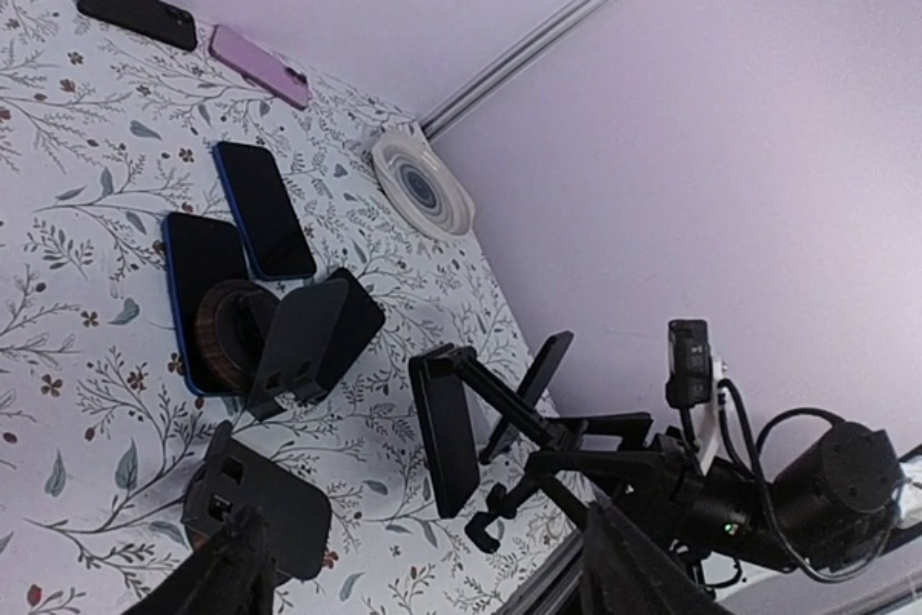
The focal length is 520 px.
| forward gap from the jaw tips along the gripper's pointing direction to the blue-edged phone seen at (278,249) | 35.1 cm. |
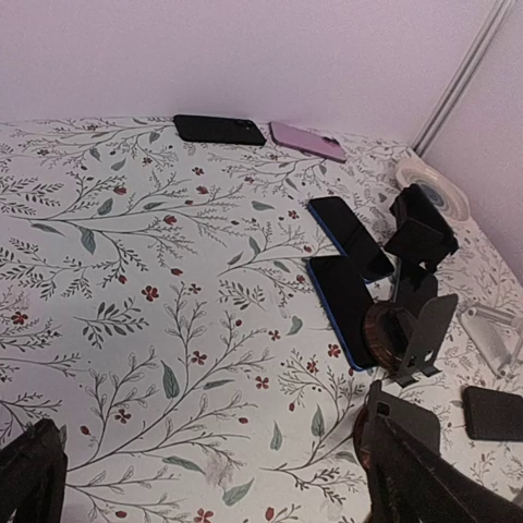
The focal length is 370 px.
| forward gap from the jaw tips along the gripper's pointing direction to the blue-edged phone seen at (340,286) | 29.9 cm. |
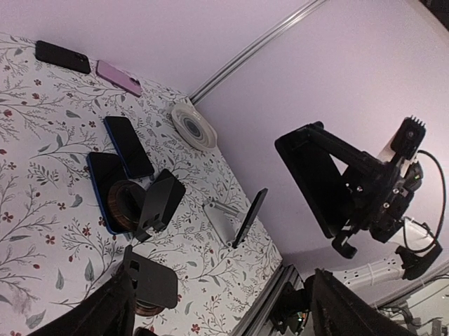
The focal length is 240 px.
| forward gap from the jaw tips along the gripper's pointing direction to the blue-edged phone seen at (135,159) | 34.8 cm. |
